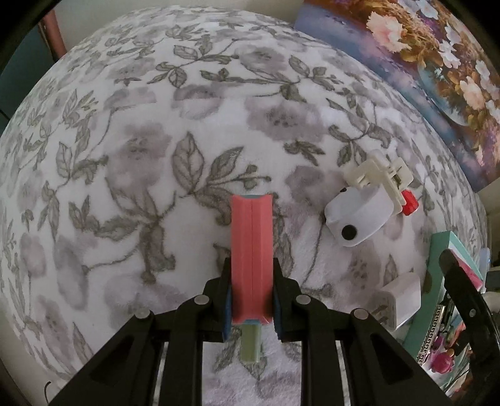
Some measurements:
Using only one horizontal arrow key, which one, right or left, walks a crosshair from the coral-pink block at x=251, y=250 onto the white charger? Right.
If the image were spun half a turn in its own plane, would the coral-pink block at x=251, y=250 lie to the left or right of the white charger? Right.
